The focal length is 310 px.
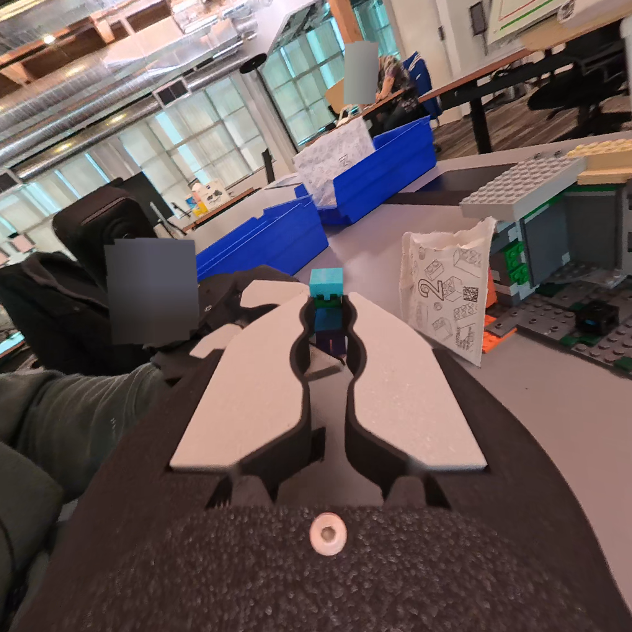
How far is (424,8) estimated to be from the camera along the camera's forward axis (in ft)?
13.739

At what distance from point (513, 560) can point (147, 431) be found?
74 mm

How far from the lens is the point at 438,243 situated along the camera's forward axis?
252mm

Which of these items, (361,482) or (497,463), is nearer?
(497,463)

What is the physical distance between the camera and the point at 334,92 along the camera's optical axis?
3058 mm

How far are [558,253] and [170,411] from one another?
298 millimetres

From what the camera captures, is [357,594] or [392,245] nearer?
[357,594]

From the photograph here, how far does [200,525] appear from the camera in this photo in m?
0.051

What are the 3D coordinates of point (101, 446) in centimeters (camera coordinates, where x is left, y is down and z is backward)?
(19.9, 12.2, -29.8)

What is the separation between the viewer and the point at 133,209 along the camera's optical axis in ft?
0.617

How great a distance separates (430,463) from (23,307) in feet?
4.757

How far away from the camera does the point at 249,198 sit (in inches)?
70.61

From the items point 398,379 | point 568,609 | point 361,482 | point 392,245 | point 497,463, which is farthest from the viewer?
point 392,245

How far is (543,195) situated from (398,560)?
0.237 m

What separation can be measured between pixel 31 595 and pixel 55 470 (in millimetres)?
110

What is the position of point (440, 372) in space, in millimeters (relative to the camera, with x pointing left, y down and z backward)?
(-35, 16, -85)

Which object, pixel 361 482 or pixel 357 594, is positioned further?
pixel 361 482

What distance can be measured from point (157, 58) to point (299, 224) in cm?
596.1

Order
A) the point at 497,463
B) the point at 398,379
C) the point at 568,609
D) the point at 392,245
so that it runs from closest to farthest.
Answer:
the point at 568,609 < the point at 497,463 < the point at 398,379 < the point at 392,245

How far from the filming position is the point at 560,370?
193 mm

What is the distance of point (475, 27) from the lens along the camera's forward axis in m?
3.903

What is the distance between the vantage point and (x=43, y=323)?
3.675 feet

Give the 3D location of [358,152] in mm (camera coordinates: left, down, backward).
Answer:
(-106, -394, -741)
